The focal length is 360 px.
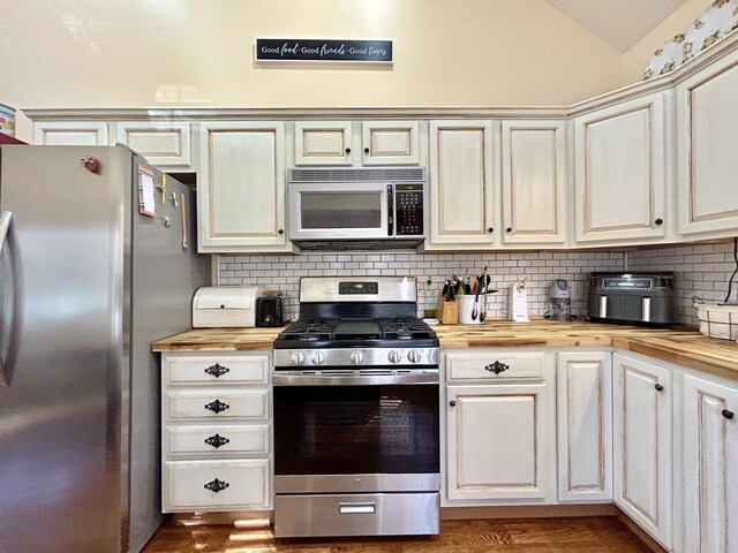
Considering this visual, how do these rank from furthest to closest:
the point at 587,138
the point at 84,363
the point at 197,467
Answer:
the point at 587,138 → the point at 197,467 → the point at 84,363

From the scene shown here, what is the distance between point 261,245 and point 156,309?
25.0 inches

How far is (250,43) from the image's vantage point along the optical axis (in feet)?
7.82

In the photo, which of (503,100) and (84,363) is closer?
(84,363)

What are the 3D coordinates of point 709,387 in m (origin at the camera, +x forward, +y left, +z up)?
(1.23, -1.16, -0.38)

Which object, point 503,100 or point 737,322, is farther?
point 503,100

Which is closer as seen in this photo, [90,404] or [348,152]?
[90,404]

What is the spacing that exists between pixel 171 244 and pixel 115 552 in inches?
52.9

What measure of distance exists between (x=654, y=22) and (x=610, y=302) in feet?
5.59

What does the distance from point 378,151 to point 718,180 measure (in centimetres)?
156

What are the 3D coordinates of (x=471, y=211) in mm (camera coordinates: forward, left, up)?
(2086, -593, 379)

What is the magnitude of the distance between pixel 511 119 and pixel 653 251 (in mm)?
1222

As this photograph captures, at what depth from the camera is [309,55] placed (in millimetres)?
2387

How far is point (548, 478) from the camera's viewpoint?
5.68ft

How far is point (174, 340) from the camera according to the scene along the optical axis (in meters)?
1.72

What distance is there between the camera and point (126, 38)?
7.75 feet

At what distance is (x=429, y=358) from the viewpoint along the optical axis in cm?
167

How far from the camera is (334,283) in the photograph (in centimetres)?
229

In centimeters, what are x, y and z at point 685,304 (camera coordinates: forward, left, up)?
(200, -177, -16)

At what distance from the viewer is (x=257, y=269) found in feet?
7.79

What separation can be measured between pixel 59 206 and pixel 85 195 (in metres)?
0.11

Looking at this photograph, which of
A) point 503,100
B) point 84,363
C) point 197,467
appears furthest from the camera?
point 503,100

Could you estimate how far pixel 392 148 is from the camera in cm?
208
